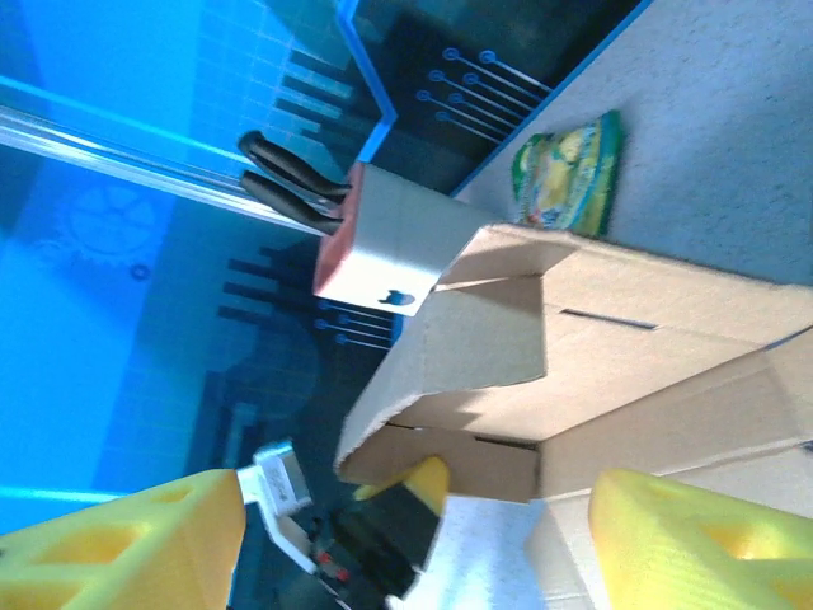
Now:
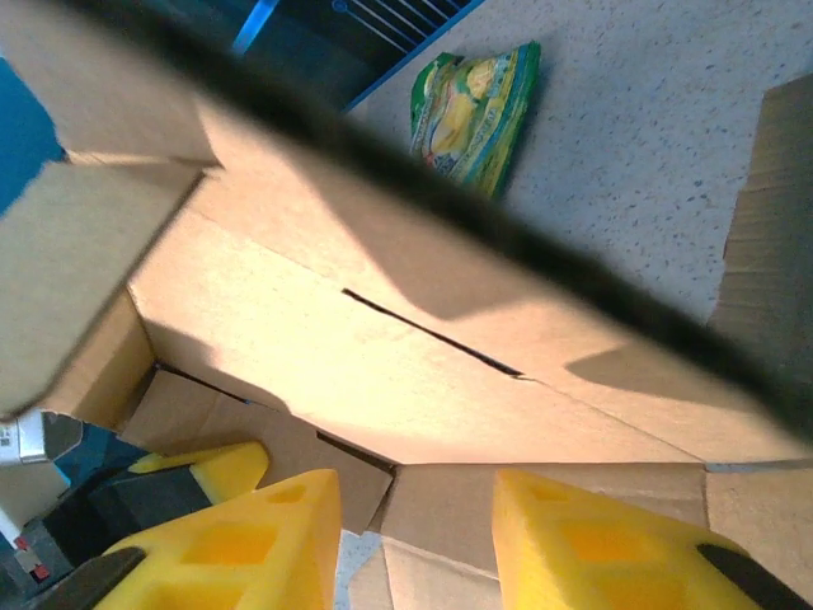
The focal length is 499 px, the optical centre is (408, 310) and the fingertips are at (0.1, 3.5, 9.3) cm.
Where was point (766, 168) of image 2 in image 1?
out of view
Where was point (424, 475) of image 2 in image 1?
[568, 439]
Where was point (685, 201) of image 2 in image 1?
[770, 203]
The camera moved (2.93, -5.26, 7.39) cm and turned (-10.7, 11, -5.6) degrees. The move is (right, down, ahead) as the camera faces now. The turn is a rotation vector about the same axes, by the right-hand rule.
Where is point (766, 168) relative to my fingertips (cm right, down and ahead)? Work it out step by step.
Same point in image 1: out of view, so can't triangulate
Depth ~ 23.4 cm
Right of the camera ~ 17.0 cm
Down from the camera ~ -6.7 cm
Offset = (right, down, depth) - fingertips = (17.0, -6.7, 23.4) - (0.1, 3.5, 9.3) = (16.9, -10.2, 14.1) cm
Between the fingers? no
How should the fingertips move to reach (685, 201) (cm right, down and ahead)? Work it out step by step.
Same point in image 1: (770, 203)
Lens distortion: small
Without the rotation = (770, 203) rotated by (10.7, -11, 5.6) degrees = (666, 149)
Parallax in y = 149 - 201 = -52 px
Pixels from centre = 149 - 310 = -161 px
Depth = (focal length * move down - pixels from centre * move ahead) / parallax = (499 * (-5.26) - (-161) * 7.39) / (-52) = (-2624.74 - (-1189.79)) / (-52) = -1434.95 / (-52) = 27.6 cm
Right of the camera ~ 15.5 cm
Down from the camera ~ -6.1 cm
Offset = (right, down, depth) - fingertips = (15.5, -6.1, 27.6) - (0.1, 3.5, 9.3) = (15.4, -9.6, 18.3) cm
Between the fingers? no
